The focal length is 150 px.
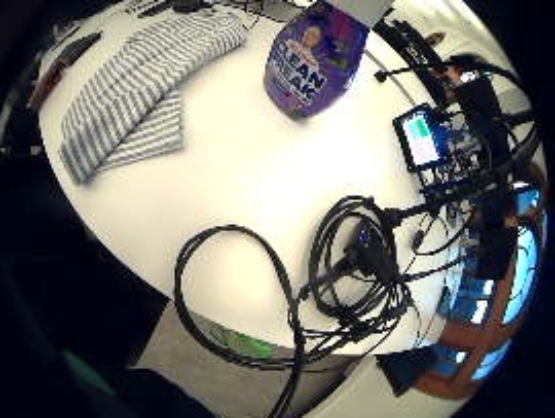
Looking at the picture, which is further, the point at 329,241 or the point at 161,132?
the point at 329,241

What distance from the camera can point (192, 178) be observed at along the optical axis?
15.2 centimetres

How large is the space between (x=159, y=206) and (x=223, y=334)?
113.6 cm

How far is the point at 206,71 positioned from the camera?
0.166 m

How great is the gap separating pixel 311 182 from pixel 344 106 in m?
0.164

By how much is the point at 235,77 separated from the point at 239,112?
2.79 inches

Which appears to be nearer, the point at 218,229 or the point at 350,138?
the point at 218,229

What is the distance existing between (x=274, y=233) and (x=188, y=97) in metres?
0.212

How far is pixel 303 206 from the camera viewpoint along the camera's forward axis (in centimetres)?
19.0

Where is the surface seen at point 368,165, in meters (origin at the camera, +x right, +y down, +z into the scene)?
(0.149, -0.069, 0.226)

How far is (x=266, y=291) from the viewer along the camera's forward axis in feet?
0.540

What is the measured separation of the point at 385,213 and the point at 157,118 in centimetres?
34.7

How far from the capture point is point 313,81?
0.125 meters

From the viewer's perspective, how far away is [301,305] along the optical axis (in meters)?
0.183

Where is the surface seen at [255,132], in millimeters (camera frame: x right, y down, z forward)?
(-26, -96, 180)

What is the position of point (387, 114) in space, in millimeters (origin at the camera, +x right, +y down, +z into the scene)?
(253, -210, 268)

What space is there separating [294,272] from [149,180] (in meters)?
0.201

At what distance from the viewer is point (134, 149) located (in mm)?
121

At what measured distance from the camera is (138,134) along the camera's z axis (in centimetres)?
12.3

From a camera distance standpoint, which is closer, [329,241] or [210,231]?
[210,231]

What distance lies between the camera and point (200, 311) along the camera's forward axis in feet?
0.461
